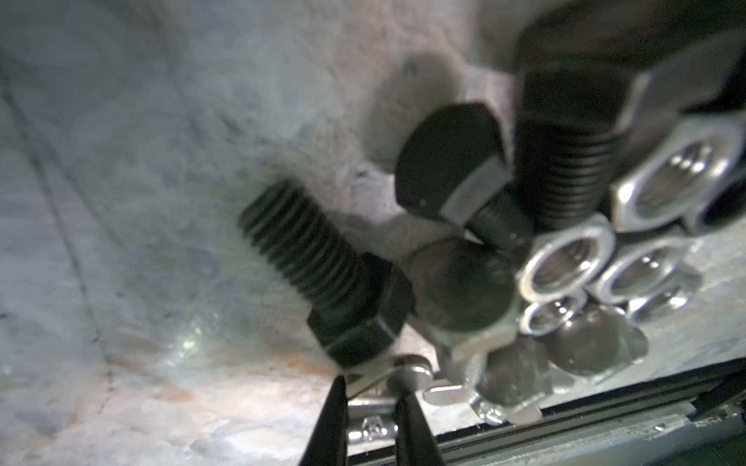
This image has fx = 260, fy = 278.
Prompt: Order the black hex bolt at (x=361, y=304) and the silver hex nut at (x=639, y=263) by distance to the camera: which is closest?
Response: the black hex bolt

